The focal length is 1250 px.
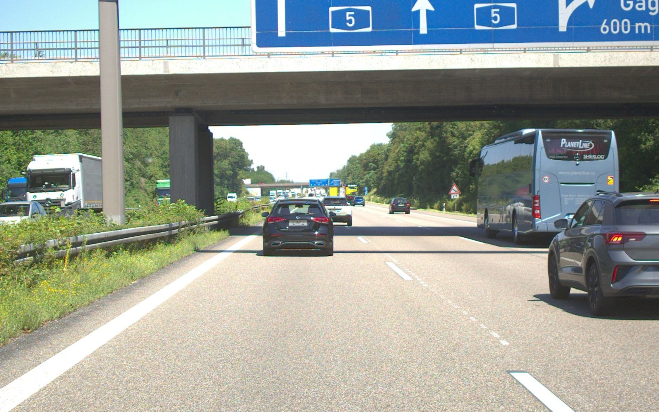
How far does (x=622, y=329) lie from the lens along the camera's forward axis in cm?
1436

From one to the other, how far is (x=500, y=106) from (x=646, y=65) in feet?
36.6

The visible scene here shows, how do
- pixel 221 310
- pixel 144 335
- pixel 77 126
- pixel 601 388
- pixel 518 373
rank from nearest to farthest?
pixel 601 388 < pixel 518 373 < pixel 144 335 < pixel 221 310 < pixel 77 126

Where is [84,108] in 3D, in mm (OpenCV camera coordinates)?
(-9614, -3792, 49091)

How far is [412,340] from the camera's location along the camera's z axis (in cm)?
1315

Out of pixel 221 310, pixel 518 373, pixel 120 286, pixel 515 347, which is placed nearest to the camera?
pixel 518 373

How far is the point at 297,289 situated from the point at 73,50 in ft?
93.2

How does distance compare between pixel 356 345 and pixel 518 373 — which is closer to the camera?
pixel 518 373

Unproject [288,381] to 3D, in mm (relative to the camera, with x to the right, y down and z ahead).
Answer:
(-338, 1439, 10305)

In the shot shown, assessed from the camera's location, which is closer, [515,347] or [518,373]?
[518,373]

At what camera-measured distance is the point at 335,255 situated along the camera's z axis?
29.8 metres

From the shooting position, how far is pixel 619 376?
10.6m

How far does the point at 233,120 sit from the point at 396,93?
10.6 meters

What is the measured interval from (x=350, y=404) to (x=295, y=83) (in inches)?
1564

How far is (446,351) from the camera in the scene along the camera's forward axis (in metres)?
12.3

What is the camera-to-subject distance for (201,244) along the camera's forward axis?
1281 inches

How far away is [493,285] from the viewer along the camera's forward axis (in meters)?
21.3

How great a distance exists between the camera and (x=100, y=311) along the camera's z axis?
53.3 ft

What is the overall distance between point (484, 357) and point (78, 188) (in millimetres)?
55796

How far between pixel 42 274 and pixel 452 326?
5.97 meters

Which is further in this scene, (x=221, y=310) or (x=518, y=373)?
(x=221, y=310)

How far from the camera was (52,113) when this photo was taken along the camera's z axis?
5622cm

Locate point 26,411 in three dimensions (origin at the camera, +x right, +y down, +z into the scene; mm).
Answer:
(-2143, 1445, 8832)
